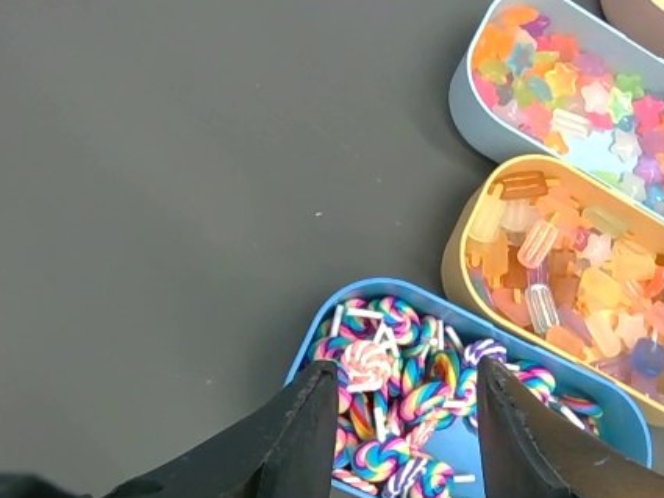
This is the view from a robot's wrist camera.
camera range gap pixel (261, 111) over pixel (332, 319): 63 mm
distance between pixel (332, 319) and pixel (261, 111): 134 mm
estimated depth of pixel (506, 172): 332 mm
